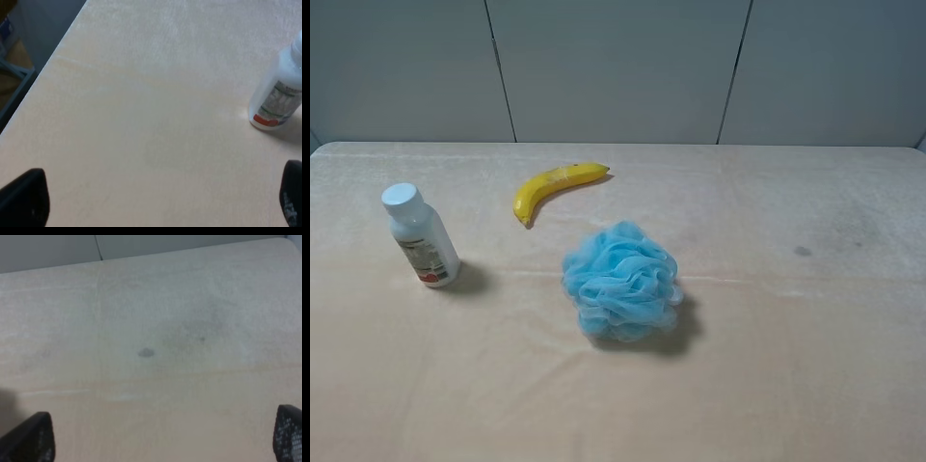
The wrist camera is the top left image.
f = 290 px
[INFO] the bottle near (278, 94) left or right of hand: right
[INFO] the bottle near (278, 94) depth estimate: 36.4 centimeters
